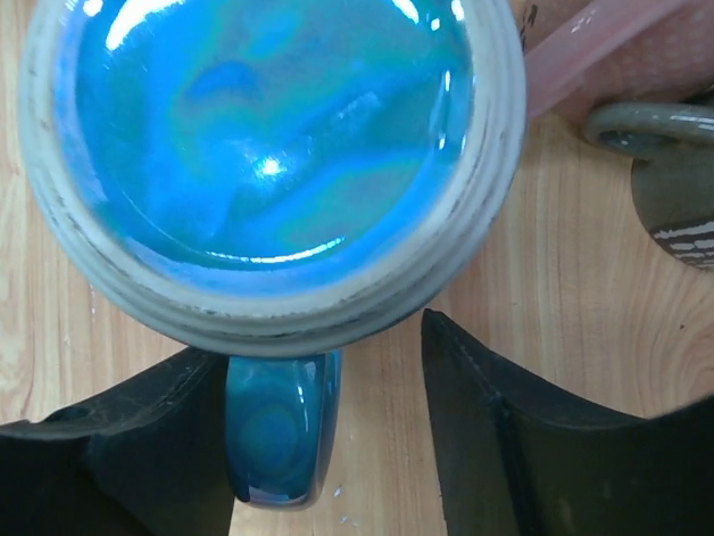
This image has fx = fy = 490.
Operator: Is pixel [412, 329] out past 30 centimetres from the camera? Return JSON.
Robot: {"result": false}
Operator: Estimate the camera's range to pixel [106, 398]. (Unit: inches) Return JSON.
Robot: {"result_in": 3.2}
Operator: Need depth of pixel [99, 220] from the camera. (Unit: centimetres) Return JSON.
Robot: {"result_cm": 7.3}
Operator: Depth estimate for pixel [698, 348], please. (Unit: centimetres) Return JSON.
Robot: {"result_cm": 18.7}
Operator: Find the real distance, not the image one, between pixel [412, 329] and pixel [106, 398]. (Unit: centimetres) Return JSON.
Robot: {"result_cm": 12.5}
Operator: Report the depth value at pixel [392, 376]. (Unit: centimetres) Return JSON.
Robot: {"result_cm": 18.8}
